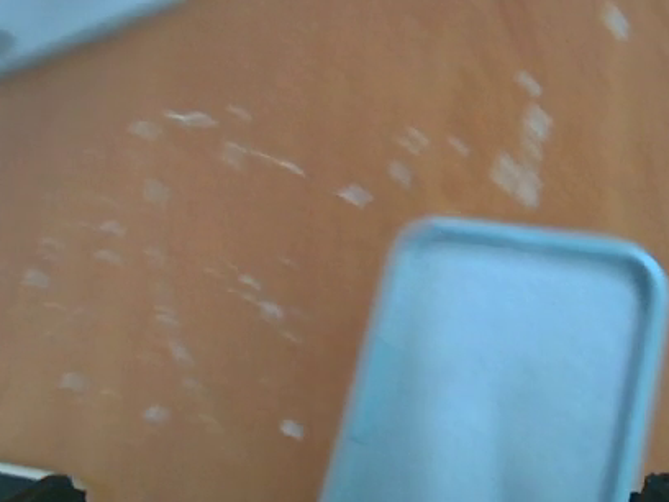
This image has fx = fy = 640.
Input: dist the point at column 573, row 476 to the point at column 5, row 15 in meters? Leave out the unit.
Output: 0.358
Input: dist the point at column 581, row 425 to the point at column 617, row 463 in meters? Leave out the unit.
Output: 0.012
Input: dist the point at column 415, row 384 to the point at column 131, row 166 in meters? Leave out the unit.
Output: 0.162
